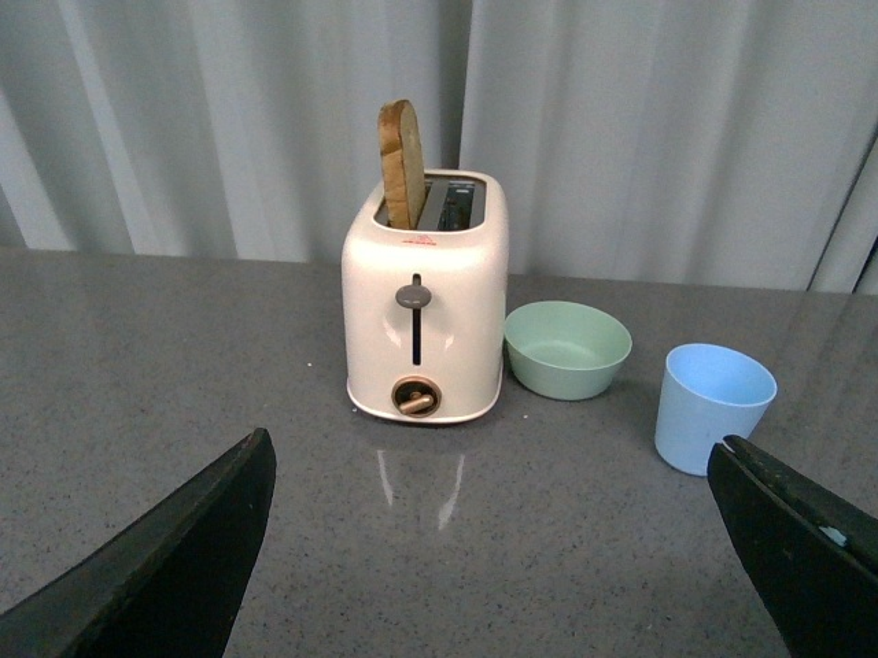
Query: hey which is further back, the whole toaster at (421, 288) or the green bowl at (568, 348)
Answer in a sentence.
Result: Between the whole toaster at (421, 288) and the green bowl at (568, 348), the more distant from the lens is the green bowl.
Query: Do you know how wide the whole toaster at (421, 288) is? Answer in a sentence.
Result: The whole toaster at (421, 288) measures 12.2 centimeters across.
